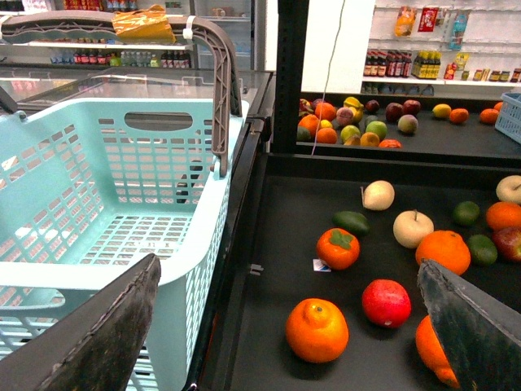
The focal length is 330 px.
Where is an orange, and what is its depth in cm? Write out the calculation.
Position in the image: (317, 331)
Edge pixels: (317, 298), (317, 362)
Apparent size = 362 - 298 = 64 px
Physical size: about 9.0 cm
Depth = focal length * physical size / apparent size = 330 * 9.0 / 64 = 46.4 cm
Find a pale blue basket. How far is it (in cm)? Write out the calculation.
Position in the image: (509, 120)
Edge pixels: (507, 93), (507, 135)
Apparent size = 135 - 93 = 42 px
Physical size: about 18.2 cm
Depth = focal length * physical size / apparent size = 330 * 18.2 / 42 = 143.0 cm
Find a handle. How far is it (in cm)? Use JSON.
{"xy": [24, 28], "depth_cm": 28.1}
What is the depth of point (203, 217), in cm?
23.3
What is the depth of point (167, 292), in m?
0.206
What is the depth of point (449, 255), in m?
0.625
